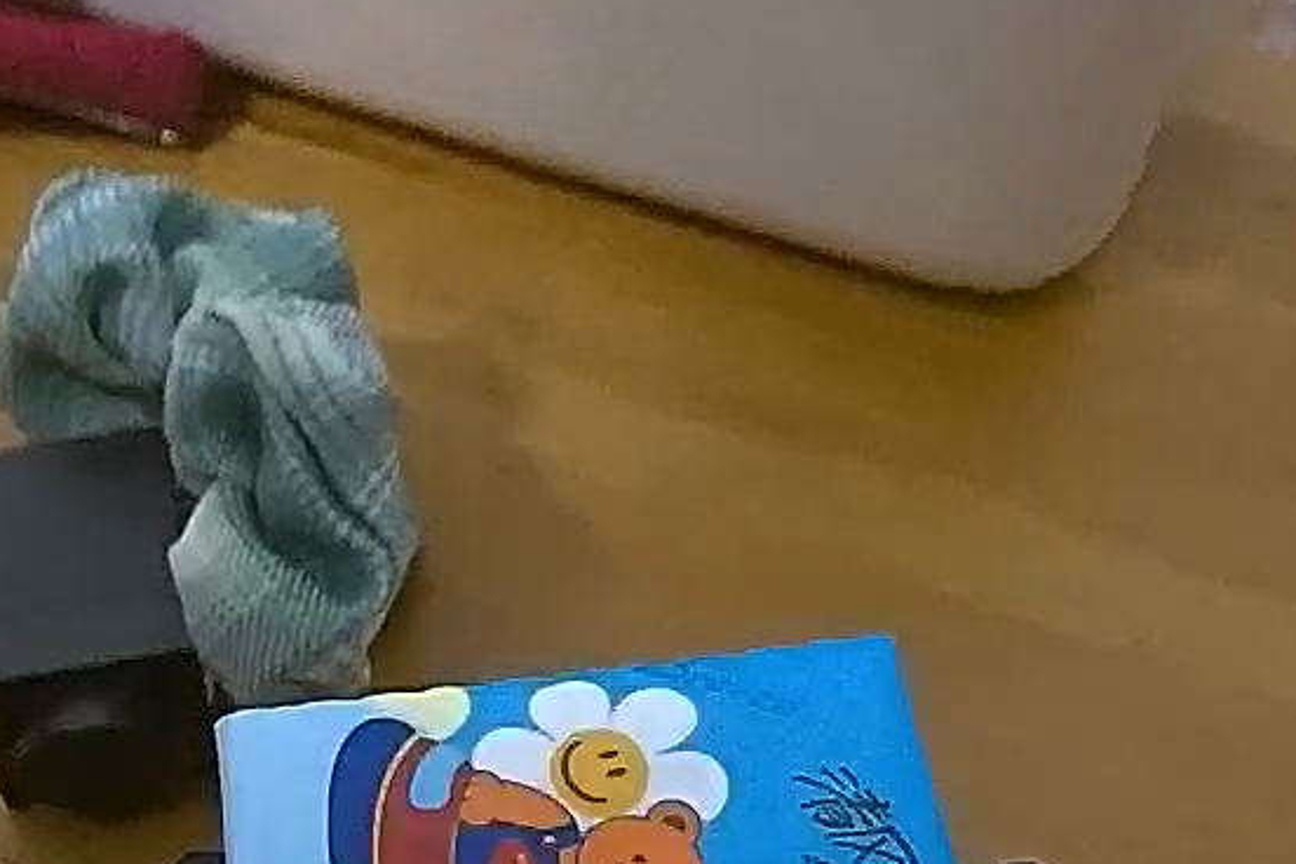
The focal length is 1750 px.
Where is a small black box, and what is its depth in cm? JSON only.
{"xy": [76, 672], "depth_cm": 21.1}
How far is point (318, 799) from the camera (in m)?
0.12
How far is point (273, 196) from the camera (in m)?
0.31
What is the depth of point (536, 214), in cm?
31.3
